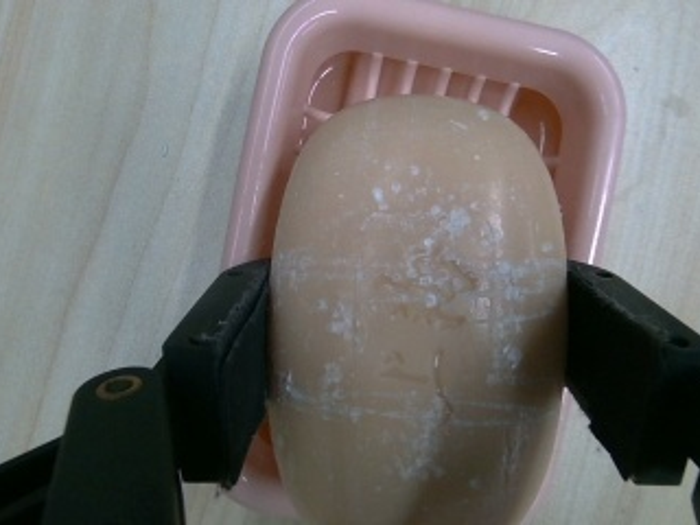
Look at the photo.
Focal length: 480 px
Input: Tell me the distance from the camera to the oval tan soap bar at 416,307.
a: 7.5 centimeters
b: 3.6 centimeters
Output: a
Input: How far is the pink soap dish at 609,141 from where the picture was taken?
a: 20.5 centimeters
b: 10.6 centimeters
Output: b
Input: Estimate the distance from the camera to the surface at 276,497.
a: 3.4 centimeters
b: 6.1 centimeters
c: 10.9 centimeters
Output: c
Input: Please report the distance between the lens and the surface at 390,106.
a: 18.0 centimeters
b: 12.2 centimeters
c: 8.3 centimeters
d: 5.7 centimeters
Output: c
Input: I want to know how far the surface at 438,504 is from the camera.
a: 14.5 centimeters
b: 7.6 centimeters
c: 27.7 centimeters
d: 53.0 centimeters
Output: b
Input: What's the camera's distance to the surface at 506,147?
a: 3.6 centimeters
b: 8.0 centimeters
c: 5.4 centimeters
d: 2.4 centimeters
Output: b
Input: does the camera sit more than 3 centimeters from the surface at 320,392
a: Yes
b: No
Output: a
